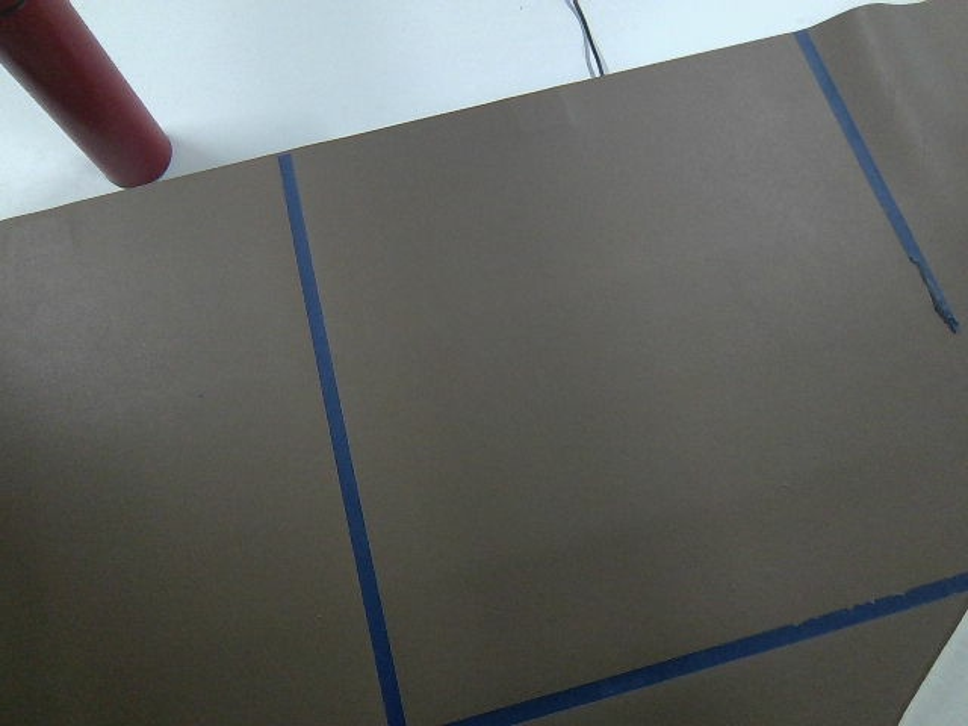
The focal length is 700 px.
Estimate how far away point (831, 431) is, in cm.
43.7
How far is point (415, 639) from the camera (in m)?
0.41
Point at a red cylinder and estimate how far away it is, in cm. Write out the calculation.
Position in the image: (52, 53)
Opposite edges: (49, 112), (112, 63)
Span in pixels = √((112 − 49)² + (112 − 63)²) = 80 px
Actual span ≈ 5.9 cm
Depth = focal length × actual span / span in pixels = 700 × 5.9 / 80 = 51.6 cm
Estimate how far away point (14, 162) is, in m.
0.62
